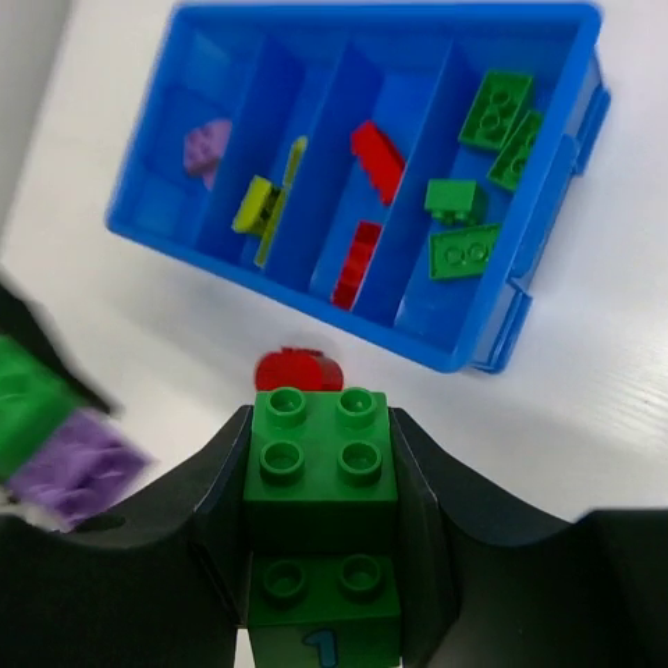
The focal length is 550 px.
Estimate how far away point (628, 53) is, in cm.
33.0
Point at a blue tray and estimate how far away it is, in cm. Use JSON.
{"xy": [288, 70], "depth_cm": 44.7}
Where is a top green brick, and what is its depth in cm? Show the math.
Location: (503, 100)
Edges: (480, 148), (515, 72)
Size in the image = sqrt((515 - 480)^2 + (148 - 72)^2) = 84 px
Real size: about 5.1 cm
Depth = focal length * real size / size in the image = 550 * 5.1 / 84 = 33.4 cm
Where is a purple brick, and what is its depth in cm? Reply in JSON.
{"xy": [85, 466], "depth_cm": 16.8}
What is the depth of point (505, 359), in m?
0.345
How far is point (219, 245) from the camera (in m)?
0.453
